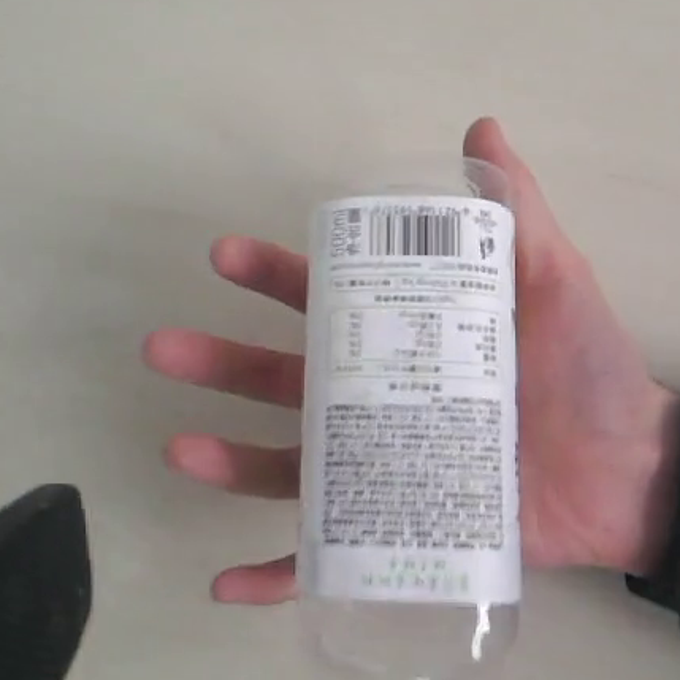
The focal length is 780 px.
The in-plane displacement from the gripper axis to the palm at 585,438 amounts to 59mm to the right and 35mm down.
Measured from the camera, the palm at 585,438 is 221mm away.
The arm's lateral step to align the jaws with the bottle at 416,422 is 8mm to the right.
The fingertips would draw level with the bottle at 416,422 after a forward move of 42mm.
